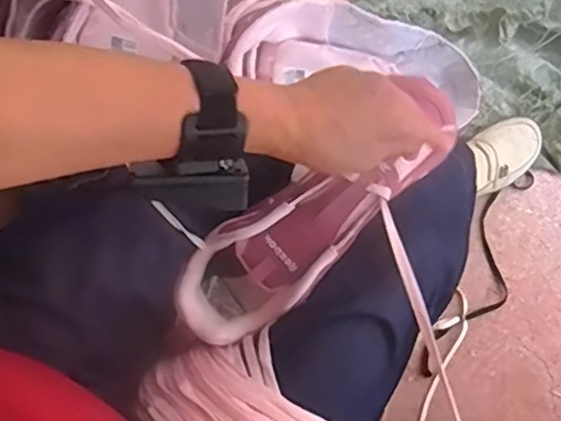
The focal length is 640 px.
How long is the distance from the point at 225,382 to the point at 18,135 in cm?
23.7

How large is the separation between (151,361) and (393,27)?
38.5cm

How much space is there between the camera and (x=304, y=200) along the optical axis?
1.545ft

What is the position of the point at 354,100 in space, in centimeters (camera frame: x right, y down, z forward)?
(4.5, -6.6, 38.6)

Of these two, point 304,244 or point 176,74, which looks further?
point 304,244

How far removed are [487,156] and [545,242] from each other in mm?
179

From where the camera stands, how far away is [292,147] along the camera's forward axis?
37.8 centimetres

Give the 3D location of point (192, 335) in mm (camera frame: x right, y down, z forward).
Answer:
(-68, 97, 508)

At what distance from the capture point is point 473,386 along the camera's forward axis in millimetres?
888

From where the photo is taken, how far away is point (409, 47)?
0.65 m

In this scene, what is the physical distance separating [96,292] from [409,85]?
27.6cm

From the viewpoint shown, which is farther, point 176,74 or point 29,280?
point 29,280

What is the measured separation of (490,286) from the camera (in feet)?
2.99

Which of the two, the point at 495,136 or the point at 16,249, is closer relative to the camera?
the point at 16,249

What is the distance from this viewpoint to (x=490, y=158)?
0.86m

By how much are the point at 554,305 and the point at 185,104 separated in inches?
29.75

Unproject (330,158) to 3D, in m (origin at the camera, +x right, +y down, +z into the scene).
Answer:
(0.030, -0.031, 0.388)

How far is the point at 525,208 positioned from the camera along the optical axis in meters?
0.93

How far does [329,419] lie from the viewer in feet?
1.51

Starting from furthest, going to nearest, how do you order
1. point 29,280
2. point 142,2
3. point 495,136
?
point 495,136 > point 142,2 > point 29,280

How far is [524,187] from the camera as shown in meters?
0.93

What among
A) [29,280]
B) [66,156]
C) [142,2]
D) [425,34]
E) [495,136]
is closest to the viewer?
[66,156]
